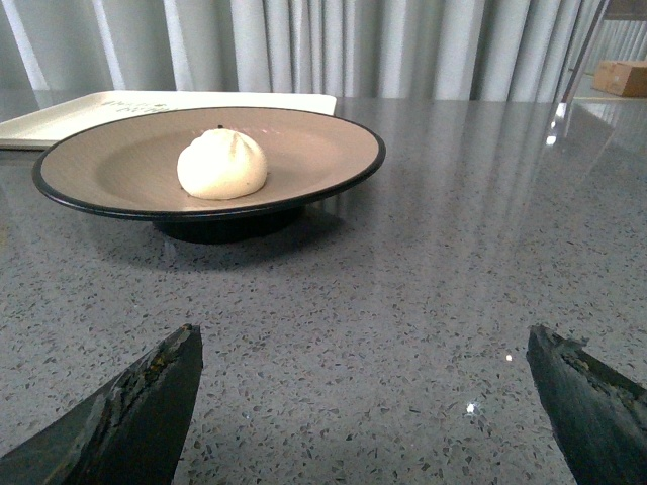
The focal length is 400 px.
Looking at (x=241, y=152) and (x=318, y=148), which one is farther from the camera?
(x=318, y=148)

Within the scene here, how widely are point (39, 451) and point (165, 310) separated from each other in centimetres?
14.3

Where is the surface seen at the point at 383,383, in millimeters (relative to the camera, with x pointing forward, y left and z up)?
(162, -24, -55)

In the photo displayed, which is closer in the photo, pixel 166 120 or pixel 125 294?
pixel 125 294

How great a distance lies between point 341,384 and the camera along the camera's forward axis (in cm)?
16.1

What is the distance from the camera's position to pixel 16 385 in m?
0.159

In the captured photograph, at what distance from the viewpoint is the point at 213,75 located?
27.77 inches

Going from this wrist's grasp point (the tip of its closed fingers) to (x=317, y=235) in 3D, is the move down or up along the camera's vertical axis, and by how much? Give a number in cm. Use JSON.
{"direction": "up", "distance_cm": 3.0}

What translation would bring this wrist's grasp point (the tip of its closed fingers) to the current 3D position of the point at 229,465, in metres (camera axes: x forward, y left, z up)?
(0.032, 0.039, -0.050)

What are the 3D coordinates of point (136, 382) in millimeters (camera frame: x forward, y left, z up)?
(75, 35, -25)

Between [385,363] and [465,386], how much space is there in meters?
0.033

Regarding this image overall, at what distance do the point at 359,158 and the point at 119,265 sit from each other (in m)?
0.162

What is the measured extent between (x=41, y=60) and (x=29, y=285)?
689 mm

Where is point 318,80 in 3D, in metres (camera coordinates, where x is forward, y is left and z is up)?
(0.685, 0.008, 0.285)

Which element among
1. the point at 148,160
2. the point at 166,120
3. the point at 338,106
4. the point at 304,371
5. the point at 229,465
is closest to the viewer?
the point at 229,465

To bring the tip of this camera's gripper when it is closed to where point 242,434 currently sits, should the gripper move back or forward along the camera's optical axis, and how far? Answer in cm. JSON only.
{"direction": "forward", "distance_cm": 4.1}

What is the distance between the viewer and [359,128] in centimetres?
31.5

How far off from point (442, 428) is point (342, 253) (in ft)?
0.412

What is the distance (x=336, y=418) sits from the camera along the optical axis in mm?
147

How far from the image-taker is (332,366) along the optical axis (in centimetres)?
16.9

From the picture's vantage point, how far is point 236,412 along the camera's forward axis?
0.489 feet

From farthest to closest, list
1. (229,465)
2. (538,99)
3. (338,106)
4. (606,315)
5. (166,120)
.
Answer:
1. (538,99)
2. (338,106)
3. (166,120)
4. (606,315)
5. (229,465)

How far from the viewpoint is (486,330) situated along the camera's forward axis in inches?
7.47

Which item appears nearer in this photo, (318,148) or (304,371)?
(304,371)

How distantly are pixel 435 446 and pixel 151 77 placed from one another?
779 mm

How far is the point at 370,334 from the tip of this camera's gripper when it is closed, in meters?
0.088

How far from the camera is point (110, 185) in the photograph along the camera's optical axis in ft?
0.838
